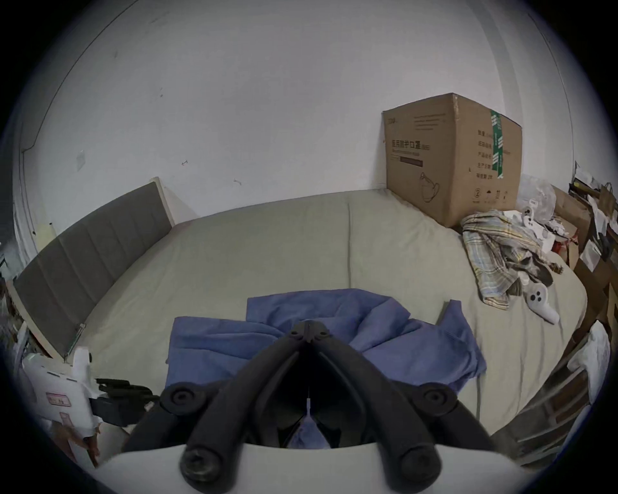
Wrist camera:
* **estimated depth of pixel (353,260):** 18.4 in
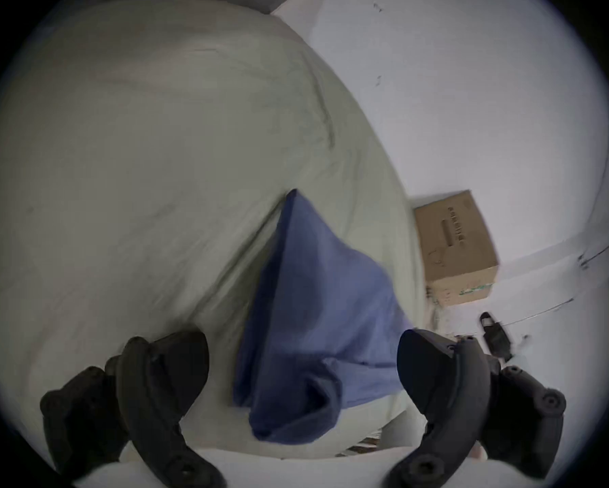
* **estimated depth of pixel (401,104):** 28.9 in
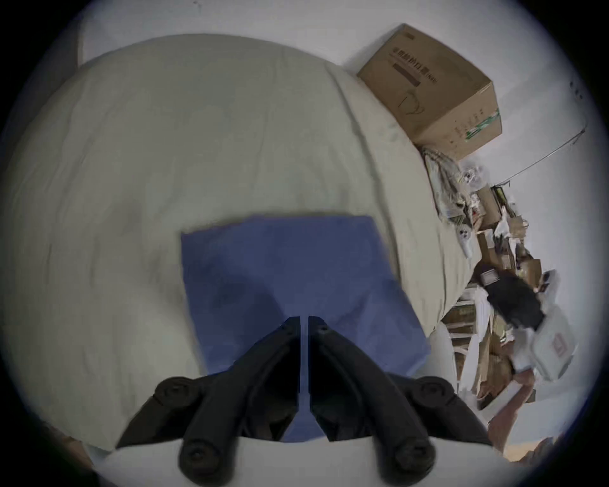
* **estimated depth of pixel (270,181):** 8.0 in
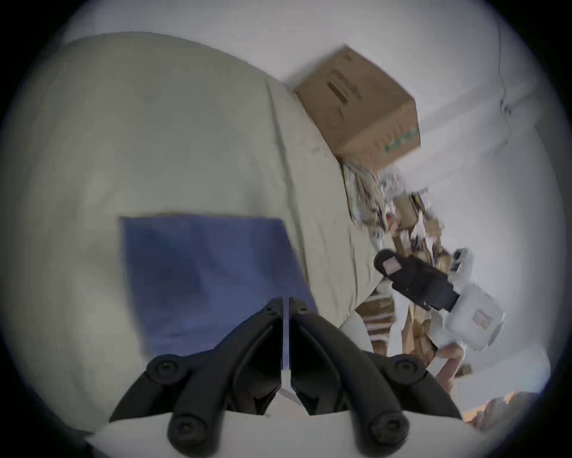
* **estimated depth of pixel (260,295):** 8.2 in
